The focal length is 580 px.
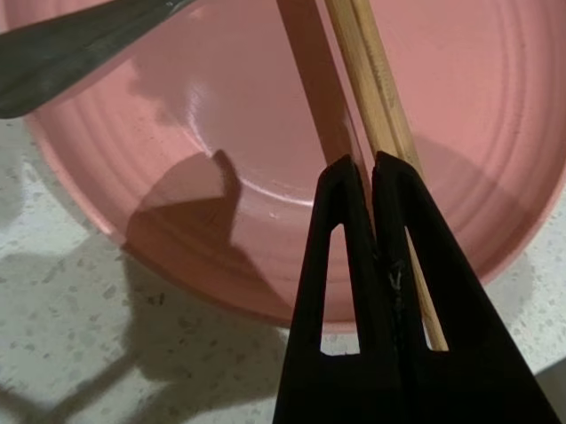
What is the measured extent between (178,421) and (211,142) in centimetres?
9.2

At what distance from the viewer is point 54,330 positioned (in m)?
0.185

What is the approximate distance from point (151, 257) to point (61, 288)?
0.121 ft

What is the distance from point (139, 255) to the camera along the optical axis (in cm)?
16.8

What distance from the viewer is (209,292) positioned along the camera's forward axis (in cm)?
17.3

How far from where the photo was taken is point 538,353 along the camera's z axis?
0.232m

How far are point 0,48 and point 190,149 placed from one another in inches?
2.36

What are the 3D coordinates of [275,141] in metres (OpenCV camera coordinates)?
(-0.003, -0.024, 0.199)

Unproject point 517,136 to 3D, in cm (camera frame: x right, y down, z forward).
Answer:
(9.0, -2.9, 21.4)

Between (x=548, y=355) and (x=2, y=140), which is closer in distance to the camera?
(x=2, y=140)

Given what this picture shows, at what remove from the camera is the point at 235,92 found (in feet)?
0.644

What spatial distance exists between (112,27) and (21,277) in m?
0.080

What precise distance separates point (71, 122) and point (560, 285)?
19.9 centimetres

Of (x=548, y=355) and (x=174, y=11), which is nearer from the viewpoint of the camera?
(x=174, y=11)

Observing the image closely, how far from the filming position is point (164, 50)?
18.9 centimetres

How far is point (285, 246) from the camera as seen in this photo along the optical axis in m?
0.194

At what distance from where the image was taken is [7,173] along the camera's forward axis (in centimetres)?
18.4

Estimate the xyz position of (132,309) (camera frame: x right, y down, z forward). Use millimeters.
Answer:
(-48, 31, 191)

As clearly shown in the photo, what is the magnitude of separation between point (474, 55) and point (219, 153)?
0.108m

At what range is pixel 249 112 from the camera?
198 mm
